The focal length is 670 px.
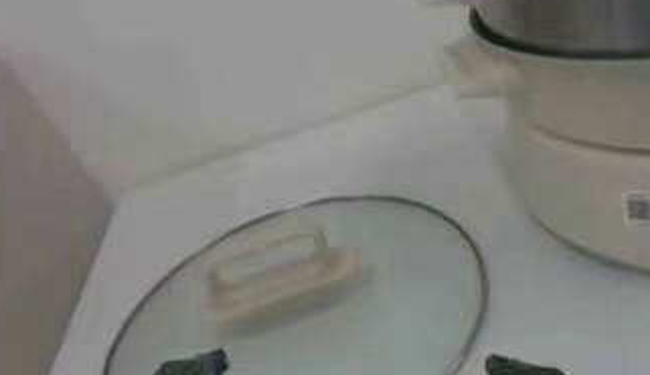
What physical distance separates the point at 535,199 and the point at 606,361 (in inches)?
4.88

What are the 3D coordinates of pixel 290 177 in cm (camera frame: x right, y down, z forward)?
(-3.4, -1.0, 65.8)

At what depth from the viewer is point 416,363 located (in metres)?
0.395

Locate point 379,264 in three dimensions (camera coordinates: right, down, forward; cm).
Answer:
(4.0, 5.6, 48.6)

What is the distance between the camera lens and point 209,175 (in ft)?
2.373

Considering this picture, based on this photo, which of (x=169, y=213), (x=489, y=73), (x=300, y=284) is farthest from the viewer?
(x=169, y=213)

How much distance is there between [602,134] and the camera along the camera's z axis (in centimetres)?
35.7

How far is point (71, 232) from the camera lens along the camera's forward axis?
788 millimetres

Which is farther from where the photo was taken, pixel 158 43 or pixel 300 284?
pixel 158 43

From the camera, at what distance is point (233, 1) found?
68.3cm

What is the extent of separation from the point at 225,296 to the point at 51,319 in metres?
0.480

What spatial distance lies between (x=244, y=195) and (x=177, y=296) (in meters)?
0.151

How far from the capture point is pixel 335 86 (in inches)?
28.72

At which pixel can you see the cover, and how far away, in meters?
[300,313], 0.465 meters

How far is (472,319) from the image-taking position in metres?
0.409

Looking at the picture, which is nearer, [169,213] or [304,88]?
[169,213]

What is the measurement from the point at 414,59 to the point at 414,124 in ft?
0.312

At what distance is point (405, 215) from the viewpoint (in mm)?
527
